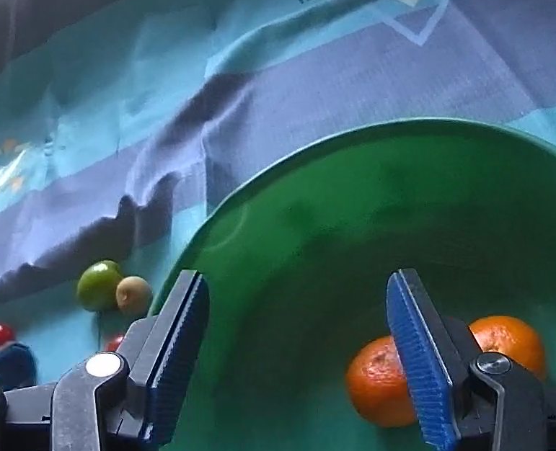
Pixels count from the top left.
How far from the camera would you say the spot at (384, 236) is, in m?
0.244 m.

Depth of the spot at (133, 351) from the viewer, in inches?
3.5 in.

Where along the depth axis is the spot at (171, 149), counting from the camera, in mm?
360 mm.

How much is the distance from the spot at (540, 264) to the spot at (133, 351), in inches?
7.3 in.

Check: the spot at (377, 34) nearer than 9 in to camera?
No.

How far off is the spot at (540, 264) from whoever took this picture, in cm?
18.9 cm.

